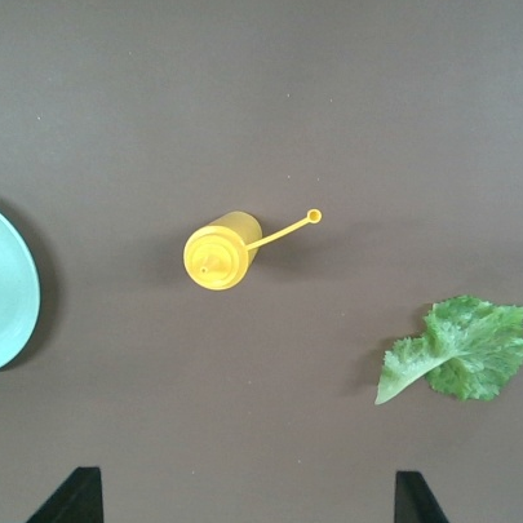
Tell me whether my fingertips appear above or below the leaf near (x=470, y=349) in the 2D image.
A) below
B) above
A)
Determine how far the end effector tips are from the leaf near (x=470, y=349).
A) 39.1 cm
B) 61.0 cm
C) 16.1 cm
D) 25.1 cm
A)
